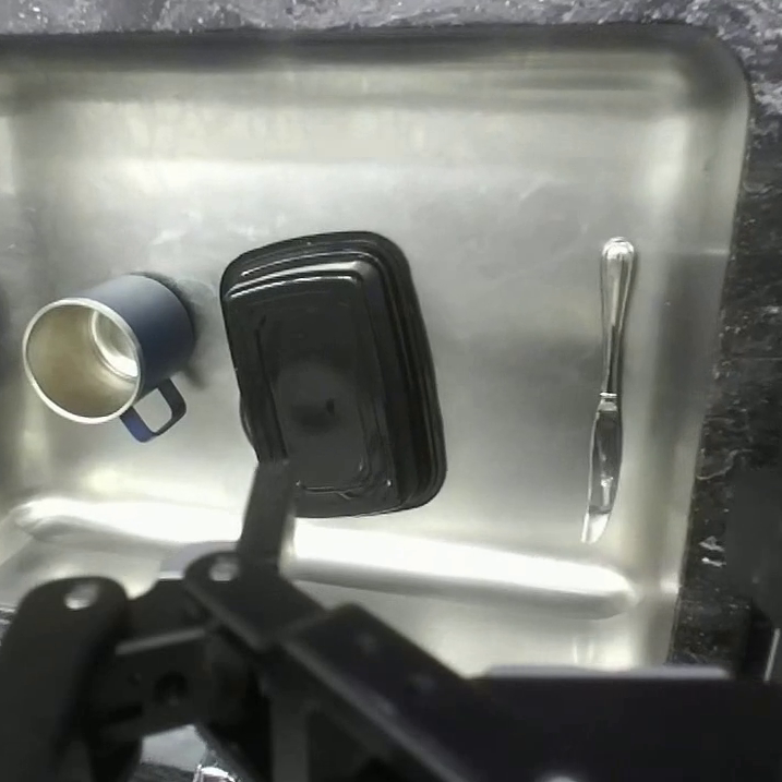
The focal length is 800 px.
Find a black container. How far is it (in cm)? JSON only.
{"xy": [337, 375], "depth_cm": 57.8}
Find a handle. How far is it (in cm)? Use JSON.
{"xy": [177, 413], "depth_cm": 62.2}
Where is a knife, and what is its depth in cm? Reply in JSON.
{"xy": [609, 394], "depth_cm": 57.6}
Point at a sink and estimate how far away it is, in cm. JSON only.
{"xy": [521, 132], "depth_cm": 53.5}
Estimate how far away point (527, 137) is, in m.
0.535
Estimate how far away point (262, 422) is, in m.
0.608
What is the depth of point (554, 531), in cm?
62.6
